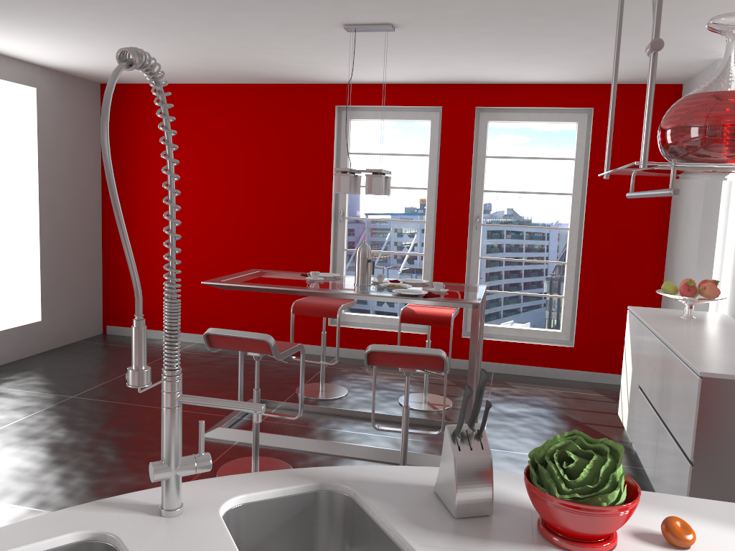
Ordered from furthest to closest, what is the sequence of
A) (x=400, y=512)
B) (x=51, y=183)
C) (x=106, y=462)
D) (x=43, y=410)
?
(x=51, y=183)
(x=43, y=410)
(x=106, y=462)
(x=400, y=512)

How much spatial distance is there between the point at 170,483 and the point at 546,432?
11.6 ft

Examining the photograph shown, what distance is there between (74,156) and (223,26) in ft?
9.56

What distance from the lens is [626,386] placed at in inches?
169

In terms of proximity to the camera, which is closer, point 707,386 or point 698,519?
point 698,519

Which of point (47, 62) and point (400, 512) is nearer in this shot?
point (400, 512)

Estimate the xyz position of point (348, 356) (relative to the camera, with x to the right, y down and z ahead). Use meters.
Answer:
(-0.18, 0.79, 6.18)

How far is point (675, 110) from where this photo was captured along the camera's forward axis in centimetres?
112

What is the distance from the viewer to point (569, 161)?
5.67m

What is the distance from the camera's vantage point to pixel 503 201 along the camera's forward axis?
583 centimetres

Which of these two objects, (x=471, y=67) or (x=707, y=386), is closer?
(x=707, y=386)

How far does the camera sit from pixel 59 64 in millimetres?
5552

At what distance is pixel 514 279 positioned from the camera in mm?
5888

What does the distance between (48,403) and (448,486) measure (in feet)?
13.2

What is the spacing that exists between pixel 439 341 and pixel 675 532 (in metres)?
4.71

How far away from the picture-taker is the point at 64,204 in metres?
6.10

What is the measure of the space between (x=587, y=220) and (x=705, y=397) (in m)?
3.06

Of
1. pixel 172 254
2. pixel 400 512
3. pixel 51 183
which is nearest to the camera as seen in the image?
pixel 172 254

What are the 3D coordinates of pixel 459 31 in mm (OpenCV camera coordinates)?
(565, -1510, 3932)

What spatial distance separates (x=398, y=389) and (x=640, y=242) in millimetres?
2447

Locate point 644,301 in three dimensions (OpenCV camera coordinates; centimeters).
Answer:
(241, 23, 554)

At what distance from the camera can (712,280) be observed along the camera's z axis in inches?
158

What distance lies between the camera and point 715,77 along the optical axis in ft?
3.66
